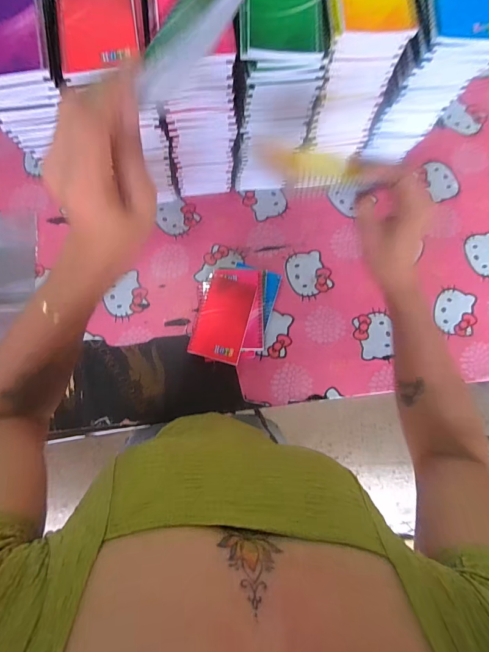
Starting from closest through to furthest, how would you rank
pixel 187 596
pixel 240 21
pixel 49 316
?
pixel 187 596 → pixel 49 316 → pixel 240 21

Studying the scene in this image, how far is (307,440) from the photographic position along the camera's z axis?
145.7cm

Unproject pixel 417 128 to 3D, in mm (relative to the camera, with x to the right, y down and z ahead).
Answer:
(257, -296, 539)

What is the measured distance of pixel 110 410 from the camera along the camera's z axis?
565mm

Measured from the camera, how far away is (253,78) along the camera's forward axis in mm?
399

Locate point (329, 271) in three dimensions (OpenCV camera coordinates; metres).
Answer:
(0.147, -0.096, 0.628)

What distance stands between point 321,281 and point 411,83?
0.295 meters

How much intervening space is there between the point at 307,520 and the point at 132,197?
24.7 cm

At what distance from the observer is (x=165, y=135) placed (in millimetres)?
475

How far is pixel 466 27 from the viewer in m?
0.390

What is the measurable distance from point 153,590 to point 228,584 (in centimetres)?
4.1

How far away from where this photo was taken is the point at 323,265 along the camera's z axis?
0.630 m

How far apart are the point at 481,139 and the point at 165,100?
0.617 metres

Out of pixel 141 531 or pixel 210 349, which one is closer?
pixel 141 531

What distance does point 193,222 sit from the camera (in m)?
0.625

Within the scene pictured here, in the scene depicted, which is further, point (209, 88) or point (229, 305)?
point (229, 305)

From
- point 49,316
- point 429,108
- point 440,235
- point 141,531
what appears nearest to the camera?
point 141,531

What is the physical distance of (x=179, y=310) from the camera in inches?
23.52

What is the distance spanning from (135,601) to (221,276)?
46.0 cm

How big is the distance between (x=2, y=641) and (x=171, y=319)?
1.509 ft

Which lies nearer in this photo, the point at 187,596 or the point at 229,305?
the point at 187,596

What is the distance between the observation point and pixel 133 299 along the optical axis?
0.594 m

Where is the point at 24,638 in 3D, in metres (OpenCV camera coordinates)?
(-0.104, 0.147, 0.164)
